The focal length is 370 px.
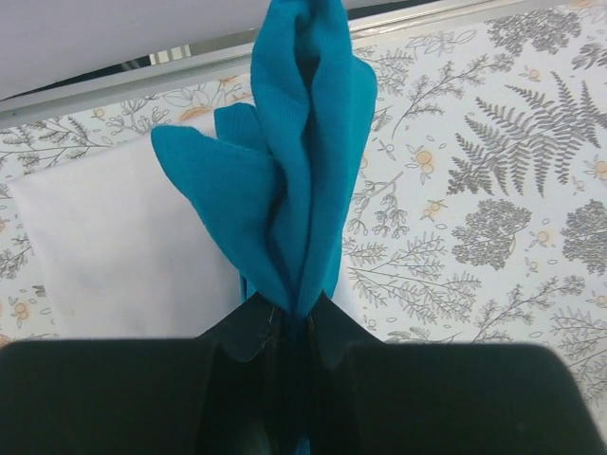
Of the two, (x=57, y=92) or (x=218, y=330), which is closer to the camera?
(x=218, y=330)

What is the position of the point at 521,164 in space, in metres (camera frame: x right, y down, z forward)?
(0.194, -0.057, 0.318)

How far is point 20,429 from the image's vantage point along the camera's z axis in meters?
0.029

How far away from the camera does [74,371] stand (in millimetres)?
32

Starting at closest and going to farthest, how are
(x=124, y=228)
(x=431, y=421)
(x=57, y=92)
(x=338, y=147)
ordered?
(x=431, y=421) → (x=338, y=147) → (x=124, y=228) → (x=57, y=92)

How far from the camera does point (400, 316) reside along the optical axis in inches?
12.22

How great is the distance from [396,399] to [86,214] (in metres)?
0.331

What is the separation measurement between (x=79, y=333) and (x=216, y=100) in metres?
0.226

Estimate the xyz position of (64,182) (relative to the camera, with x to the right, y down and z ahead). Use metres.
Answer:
(-0.193, -0.040, 0.308)

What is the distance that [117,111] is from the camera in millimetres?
321

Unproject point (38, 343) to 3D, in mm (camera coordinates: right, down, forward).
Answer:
(-24, 10, 34)

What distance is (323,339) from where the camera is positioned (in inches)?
3.09

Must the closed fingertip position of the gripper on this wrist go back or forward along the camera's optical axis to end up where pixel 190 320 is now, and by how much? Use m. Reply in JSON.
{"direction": "forward", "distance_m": 0.147}

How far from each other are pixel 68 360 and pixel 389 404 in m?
0.029

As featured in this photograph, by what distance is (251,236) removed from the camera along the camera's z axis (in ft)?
0.356

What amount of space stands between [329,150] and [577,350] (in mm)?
329

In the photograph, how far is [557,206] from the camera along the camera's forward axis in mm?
316

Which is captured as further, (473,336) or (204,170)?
(473,336)

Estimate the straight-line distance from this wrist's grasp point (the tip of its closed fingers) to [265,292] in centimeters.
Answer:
4.6

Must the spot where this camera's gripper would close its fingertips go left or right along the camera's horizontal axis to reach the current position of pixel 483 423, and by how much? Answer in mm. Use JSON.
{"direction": "right", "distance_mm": 16}

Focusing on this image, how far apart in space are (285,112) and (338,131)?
1.6 centimetres

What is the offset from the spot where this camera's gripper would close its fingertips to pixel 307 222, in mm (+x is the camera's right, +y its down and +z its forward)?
(5, -20, -46)

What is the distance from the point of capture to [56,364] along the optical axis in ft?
0.105

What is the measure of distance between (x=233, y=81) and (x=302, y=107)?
0.244 metres

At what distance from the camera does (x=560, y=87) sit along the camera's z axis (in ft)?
1.057

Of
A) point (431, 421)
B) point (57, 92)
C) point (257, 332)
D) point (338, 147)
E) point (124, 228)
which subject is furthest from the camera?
point (57, 92)
